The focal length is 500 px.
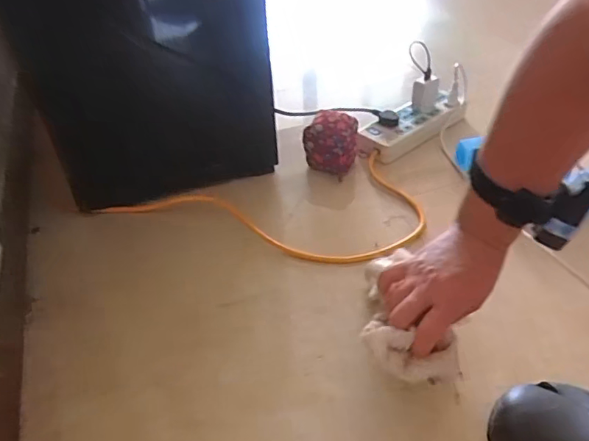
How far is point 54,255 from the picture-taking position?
2.388 feet

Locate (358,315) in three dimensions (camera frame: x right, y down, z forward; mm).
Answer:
(78, 116, 606)

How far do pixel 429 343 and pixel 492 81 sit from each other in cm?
156.1

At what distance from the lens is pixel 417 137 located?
2.776 feet

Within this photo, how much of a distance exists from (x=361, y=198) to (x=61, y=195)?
477 mm

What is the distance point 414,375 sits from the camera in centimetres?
44.7

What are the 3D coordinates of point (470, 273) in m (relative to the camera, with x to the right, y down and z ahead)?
(0.160, 0.048, 0.454)

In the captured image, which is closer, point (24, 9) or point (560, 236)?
point (560, 236)

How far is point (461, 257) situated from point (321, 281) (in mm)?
230

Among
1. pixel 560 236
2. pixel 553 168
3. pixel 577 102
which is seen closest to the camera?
pixel 577 102

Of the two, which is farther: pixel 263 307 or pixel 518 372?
pixel 263 307

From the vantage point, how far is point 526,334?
0.557m

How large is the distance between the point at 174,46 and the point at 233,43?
0.091 meters

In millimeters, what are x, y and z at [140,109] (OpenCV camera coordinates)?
(-265, -193, 863)

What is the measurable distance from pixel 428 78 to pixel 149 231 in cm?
52.6

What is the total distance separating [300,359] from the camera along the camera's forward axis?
56.1 cm

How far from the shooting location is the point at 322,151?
0.771m

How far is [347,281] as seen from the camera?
2.128 ft

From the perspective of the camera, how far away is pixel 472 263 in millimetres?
456

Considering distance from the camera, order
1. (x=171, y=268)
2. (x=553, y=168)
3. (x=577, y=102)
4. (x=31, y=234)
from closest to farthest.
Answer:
(x=577, y=102) → (x=553, y=168) → (x=171, y=268) → (x=31, y=234)

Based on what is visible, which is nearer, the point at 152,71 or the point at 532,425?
the point at 532,425

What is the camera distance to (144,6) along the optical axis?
0.702 metres

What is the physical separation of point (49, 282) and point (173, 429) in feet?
1.033
